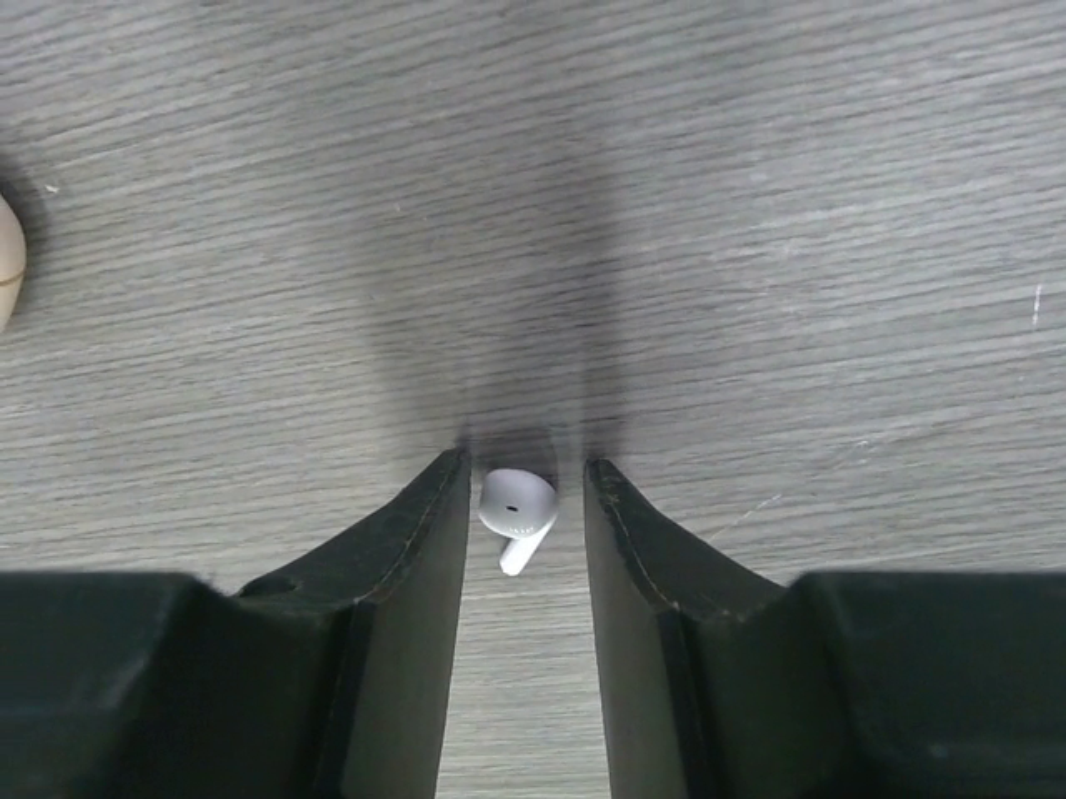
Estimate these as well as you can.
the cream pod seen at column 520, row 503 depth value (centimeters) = 14.6
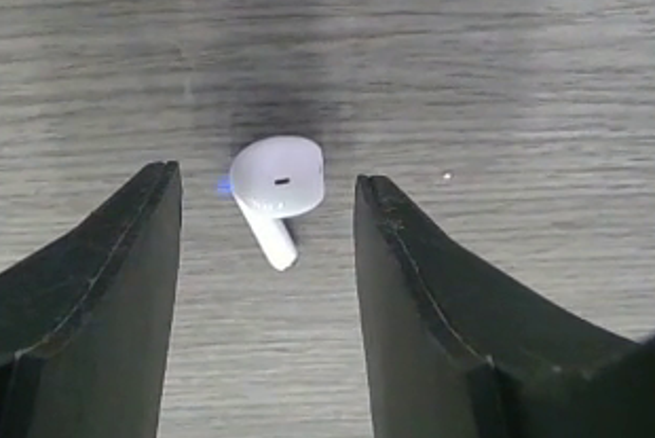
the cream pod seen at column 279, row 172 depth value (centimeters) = 14.9
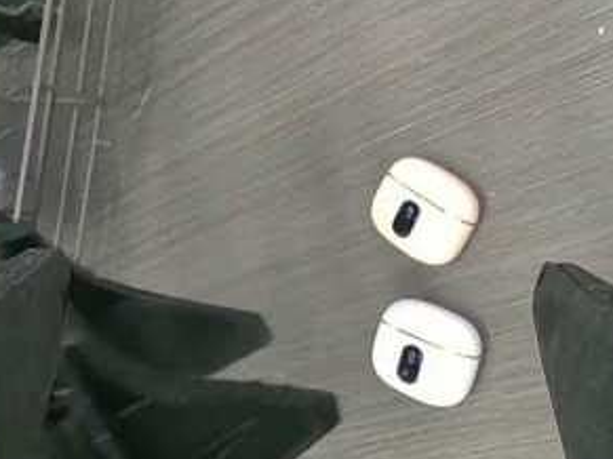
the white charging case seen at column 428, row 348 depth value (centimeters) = 38.6
